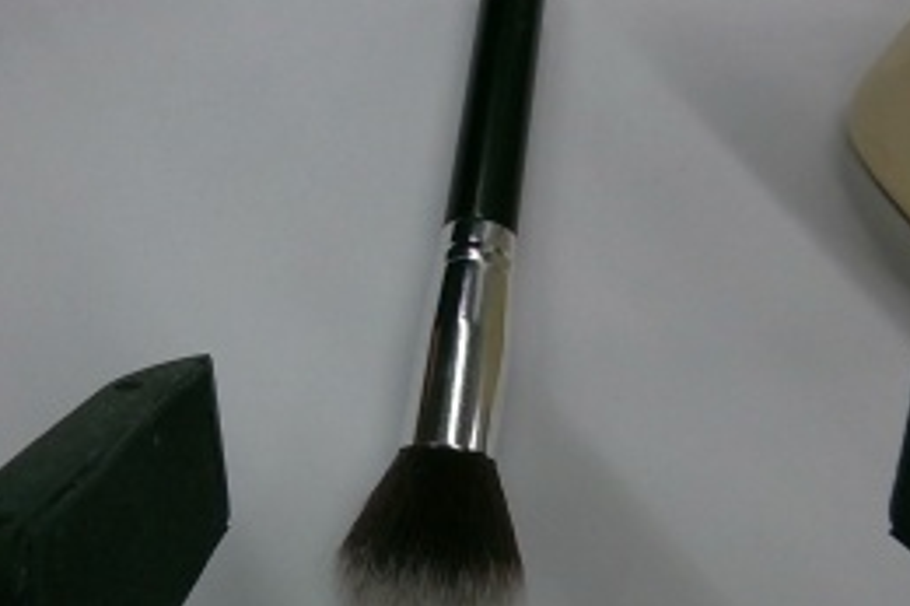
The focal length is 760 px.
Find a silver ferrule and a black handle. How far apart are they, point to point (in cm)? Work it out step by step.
Silver ferrule: pixel (453, 415), depth ≈ 14.8 cm
Black handle: pixel (505, 47), depth ≈ 18.1 cm
Offset in the image plane ≈ 8.5 cm
Depth offset = 18.1 - 14.8 = 3.3 cm
Straight-line distance = sqrt(offset in the image plane^2 + depth offset^2) = sqrt(8.5^2 + 3.3^2) = 9.1 cm
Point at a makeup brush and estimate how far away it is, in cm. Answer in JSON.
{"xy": [428, 555], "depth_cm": 13.3}
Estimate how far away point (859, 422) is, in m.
0.174
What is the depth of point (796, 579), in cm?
16.2
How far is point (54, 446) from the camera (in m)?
0.072
